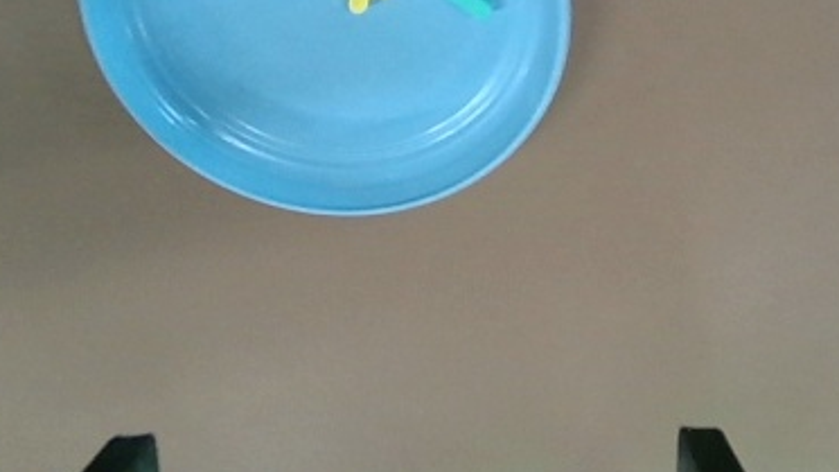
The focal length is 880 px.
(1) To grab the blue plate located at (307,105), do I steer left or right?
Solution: left
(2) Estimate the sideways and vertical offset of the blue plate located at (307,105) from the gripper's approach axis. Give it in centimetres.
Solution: left 6.8 cm and up 4.6 cm
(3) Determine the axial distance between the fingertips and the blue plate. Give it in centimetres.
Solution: 23.9 cm
